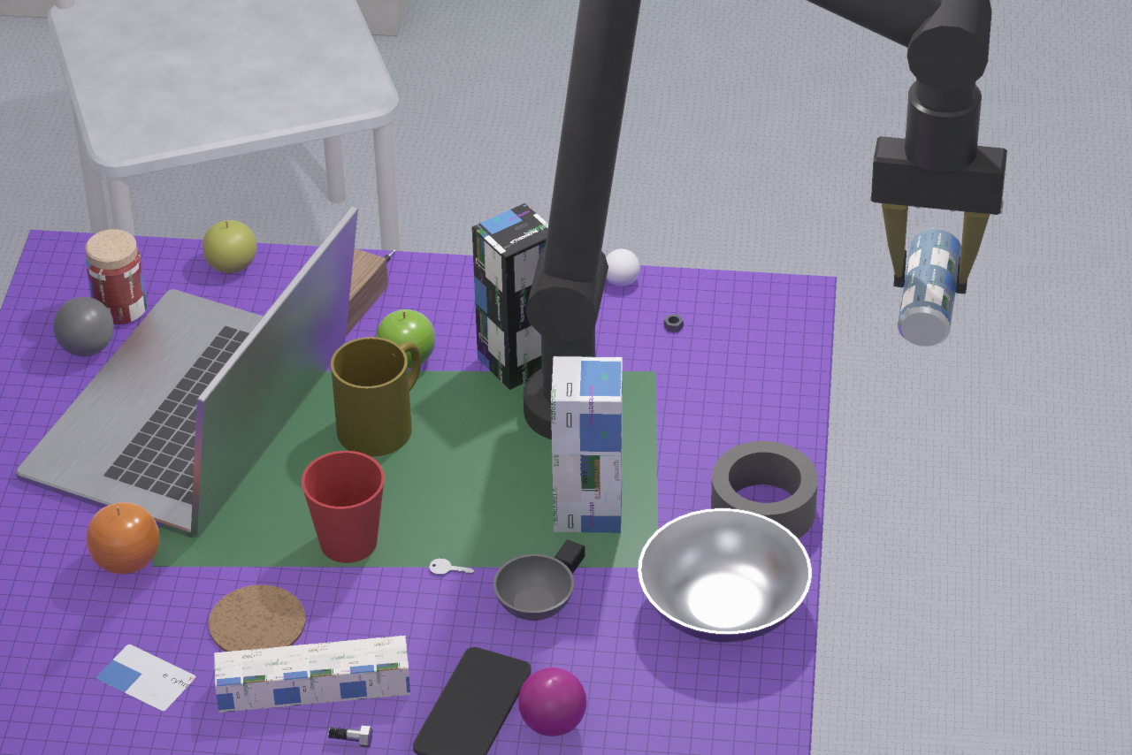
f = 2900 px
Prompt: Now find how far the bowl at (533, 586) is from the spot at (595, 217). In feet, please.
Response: 1.3 feet

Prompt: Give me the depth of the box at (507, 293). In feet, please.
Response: 10.2 feet

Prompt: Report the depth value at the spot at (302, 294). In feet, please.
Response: 10.0 feet

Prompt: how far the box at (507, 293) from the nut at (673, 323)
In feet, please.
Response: 0.8 feet

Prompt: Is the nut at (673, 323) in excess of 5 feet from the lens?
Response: yes

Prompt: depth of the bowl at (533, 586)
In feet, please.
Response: 9.8 feet

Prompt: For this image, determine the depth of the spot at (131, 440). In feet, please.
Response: 10.3 feet

